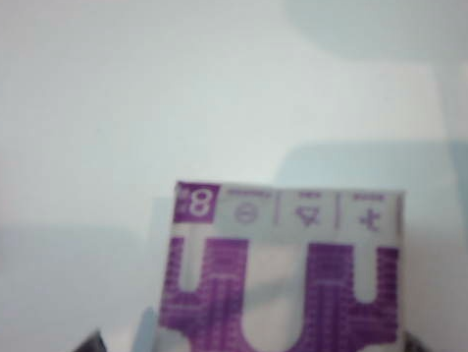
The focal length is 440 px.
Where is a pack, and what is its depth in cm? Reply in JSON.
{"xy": [286, 296], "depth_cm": 9.1}
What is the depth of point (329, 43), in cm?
14.3
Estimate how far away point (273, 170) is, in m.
0.131
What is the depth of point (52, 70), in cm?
14.7
